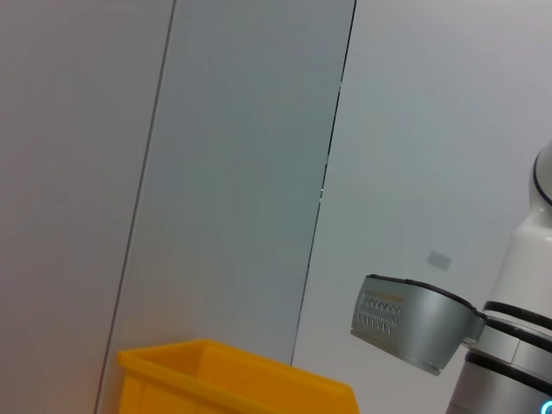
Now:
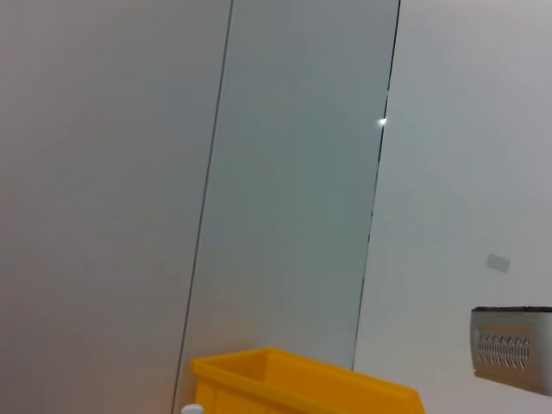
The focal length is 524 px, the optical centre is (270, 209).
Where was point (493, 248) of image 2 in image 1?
[435, 246]
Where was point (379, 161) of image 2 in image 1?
[328, 154]
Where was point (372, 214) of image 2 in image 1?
[319, 207]
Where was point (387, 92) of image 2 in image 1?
[340, 84]
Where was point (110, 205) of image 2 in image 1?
[32, 183]
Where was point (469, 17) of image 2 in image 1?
[424, 15]
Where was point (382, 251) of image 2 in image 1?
[327, 245]
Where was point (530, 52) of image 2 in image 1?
[480, 53]
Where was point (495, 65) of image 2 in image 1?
[446, 64]
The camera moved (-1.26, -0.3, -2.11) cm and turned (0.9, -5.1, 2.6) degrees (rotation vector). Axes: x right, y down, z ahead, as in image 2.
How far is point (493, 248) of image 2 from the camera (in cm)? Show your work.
Same point in image 1: (435, 246)
Lens distortion: small
With the camera's turn undone = (435, 246) rotated by (-0.9, 5.1, -2.6) degrees = (490, 247)
Disparity in x = 490 - 493 = -3 px, too small to triangulate
Estimated depth: about 77.6 cm
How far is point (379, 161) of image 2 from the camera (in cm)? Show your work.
Same point in image 1: (328, 154)
Lens distortion: small
With the camera's turn undone = (328, 154) rotated by (-0.9, 5.1, -2.6) degrees = (373, 158)
Disparity in x = 373 - 379 = -6 px, too small to triangulate
Estimated depth: about 88.0 cm
